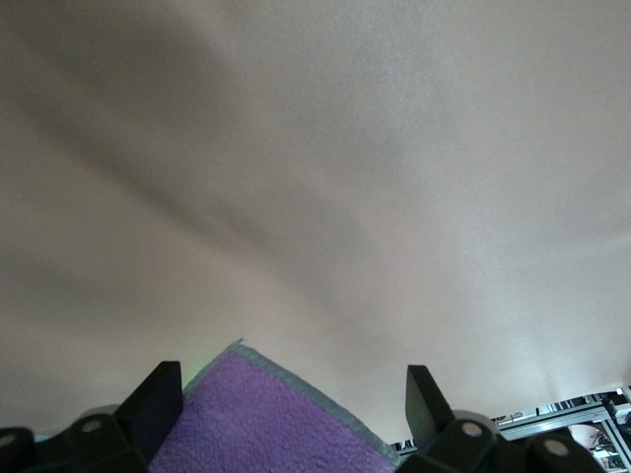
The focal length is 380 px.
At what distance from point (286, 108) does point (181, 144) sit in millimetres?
80

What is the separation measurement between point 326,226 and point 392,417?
839 mm

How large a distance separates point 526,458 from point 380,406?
89.7 cm

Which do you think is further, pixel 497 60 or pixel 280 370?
pixel 497 60

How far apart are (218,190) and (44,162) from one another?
0.12 meters

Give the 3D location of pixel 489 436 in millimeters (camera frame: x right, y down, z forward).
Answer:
(46, 53, 102)

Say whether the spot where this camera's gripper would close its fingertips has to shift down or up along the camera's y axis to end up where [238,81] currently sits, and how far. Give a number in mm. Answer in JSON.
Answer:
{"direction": "up", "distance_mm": 166}

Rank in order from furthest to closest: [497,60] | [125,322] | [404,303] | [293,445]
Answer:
[404,303] → [125,322] → [497,60] → [293,445]

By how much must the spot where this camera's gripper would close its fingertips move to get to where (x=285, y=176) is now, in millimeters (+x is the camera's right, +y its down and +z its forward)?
(-17, -115, 151)

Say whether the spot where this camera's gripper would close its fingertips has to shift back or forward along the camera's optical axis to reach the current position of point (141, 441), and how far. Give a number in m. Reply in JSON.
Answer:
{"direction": "back", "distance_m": 0.045}

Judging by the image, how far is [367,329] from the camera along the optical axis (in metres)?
0.57

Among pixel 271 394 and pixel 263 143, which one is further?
pixel 263 143

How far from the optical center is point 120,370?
1.800ft

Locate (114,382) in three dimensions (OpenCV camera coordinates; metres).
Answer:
(-0.313, 0.218, 0.582)

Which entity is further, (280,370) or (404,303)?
(404,303)

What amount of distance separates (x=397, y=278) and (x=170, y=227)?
0.877ft

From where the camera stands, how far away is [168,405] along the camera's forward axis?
139 mm

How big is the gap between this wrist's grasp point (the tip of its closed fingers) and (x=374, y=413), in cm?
89.6

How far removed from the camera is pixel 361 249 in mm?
409

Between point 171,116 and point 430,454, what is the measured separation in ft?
0.82

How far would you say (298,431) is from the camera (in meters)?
0.14

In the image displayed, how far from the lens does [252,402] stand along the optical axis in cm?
15.0

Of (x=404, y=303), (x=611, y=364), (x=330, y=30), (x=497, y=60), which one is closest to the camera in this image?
(x=330, y=30)

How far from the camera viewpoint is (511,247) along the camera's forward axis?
1.483ft

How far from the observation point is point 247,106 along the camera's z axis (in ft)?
0.86

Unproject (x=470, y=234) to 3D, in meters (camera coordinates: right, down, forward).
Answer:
(0.167, -0.007, 0.418)

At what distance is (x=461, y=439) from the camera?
102mm
